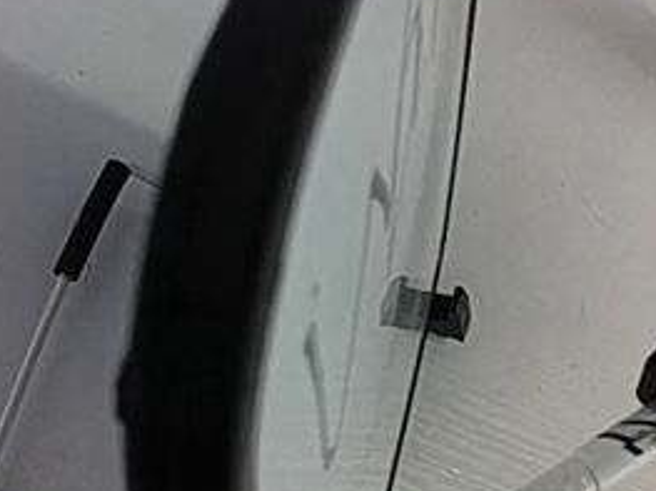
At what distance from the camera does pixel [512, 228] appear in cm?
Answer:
43.1 centimetres.
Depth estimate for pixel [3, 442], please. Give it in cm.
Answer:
29.0 centimetres.
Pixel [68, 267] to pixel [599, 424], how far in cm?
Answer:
26.1 centimetres.
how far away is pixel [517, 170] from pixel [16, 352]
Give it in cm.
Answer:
27.6 centimetres.
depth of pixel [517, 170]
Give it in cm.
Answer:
45.1 centimetres.
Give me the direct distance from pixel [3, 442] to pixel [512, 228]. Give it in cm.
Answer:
26.8 centimetres.
